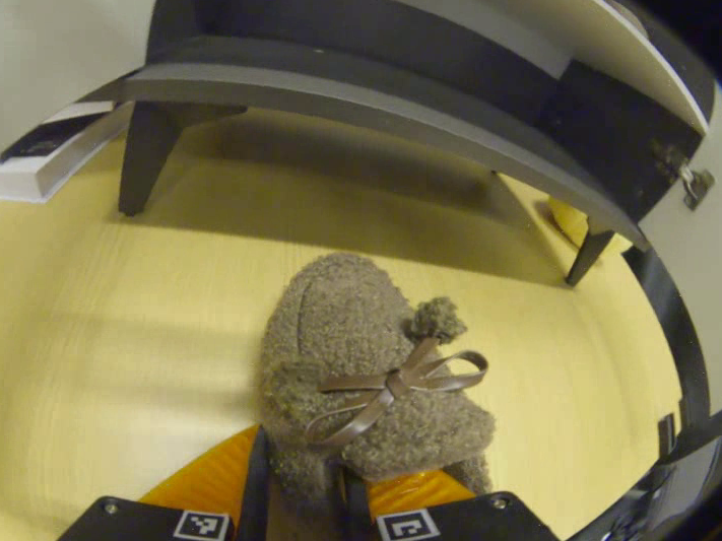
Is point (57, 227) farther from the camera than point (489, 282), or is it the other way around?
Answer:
point (489, 282)
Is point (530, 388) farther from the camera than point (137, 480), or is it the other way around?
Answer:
point (530, 388)
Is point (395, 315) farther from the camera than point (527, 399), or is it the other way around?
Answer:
point (527, 399)
